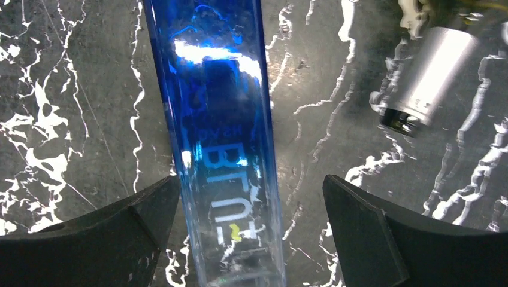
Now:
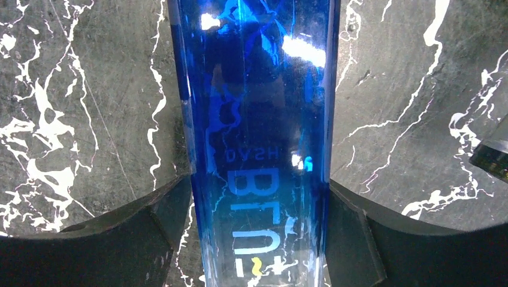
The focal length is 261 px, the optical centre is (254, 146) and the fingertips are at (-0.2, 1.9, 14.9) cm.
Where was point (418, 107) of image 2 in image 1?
[343, 89]
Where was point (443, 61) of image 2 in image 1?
[356, 52]
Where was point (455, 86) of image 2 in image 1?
[369, 71]
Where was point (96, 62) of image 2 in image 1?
[86, 64]
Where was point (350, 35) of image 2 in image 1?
[284, 36]
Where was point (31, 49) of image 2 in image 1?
[33, 55]
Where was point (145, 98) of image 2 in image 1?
[128, 91]
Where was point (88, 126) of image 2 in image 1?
[80, 117]
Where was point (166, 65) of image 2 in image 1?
[143, 64]
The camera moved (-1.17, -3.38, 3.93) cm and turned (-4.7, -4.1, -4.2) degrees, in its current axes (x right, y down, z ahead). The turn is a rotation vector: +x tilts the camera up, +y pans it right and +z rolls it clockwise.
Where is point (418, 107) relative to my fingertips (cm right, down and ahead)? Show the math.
Same point in image 1: (343, 89)
Lens distortion: small
Without the rotation = (343, 89) rotated by (4.7, 4.1, 4.2) degrees = (372, 72)
Parallax in x = 372 - 418 = -46 px
Pixels from centre = 372 - 254 = 118 px
Depth = (focal length · move right - pixels from centre · move ahead) / parallax = (261 · (-1.17) - 118 · 3.93) / (-46) = (-305.37 - 463.74) / (-46) = -769.11 / (-46) = 16.7 cm
Right of the camera = (x - centre x) · depth / focal length = (418 - 254) · 16.7 / 261 = 10.5 cm
Down from the camera = (y - centre y) · depth / focal length = (107 - 146) · 16.7 / 261 = -2.5 cm
Offset = (right, down, depth) - fingertips = (10.5, -2.5, 16.7) - (-0.2, 1.9, 14.9) = (10.7, -4.4, 1.8) cm
Between the fingers? no
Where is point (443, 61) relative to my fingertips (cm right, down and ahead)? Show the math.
Same point in image 1: (356, 52)
Lens distortion: small
Without the rotation = (356, 52) rotated by (4.7, 4.1, 4.2) degrees = (390, 33)
Parallax in x = 390 - 443 = -53 px
Pixels from centre = 390 - 254 = 136 px
Depth = (focal length · move right - pixels from centre · move ahead) / parallax = (261 · (-1.17) - 136 · 3.93) / (-53) = (-305.37 - 534.48) / (-53) = -839.85 / (-53) = 15.8 cm
Right of the camera ≈ 11.6 cm
Down from the camera ≈ -5.2 cm
Offset = (right, down, depth) - fingertips = (11.6, -5.2, 15.8) - (-0.2, 1.9, 14.9) = (11.8, -7.1, 0.9) cm
Between the fingers? no
